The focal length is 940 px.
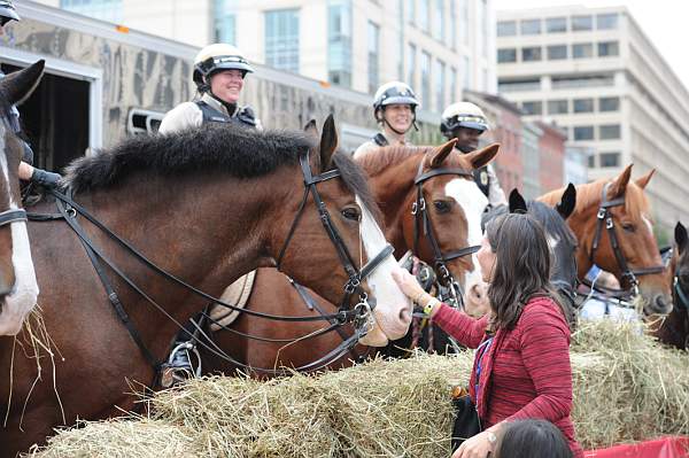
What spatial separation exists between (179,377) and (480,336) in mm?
1999

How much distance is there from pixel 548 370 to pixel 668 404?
3529 millimetres

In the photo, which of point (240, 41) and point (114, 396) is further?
point (240, 41)

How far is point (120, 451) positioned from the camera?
354 centimetres

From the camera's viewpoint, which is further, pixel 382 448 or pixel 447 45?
pixel 447 45

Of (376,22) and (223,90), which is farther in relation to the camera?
(376,22)

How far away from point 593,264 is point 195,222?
16.9 feet

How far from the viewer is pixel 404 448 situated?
473 cm

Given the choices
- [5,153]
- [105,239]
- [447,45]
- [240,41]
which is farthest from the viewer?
[447,45]

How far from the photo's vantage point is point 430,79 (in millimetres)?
49906

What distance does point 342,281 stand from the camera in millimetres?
4945

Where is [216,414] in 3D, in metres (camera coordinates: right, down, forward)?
(-0.55, 0.80, 4.07)

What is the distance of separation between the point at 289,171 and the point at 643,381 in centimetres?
340

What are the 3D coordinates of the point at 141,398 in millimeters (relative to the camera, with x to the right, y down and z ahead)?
(-975, 817, 4531)

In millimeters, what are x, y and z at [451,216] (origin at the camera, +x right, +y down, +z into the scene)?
(722, -85, 6332)

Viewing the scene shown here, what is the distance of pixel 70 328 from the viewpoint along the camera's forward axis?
4.42 meters

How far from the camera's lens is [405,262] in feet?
22.3

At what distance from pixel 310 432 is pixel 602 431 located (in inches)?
113

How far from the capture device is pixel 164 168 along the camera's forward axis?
4.85 m

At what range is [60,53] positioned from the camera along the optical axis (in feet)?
27.5

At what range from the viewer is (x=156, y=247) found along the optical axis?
188 inches

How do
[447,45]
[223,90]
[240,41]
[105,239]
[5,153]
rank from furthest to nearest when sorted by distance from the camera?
[447,45]
[240,41]
[223,90]
[105,239]
[5,153]

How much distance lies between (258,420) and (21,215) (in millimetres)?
1323
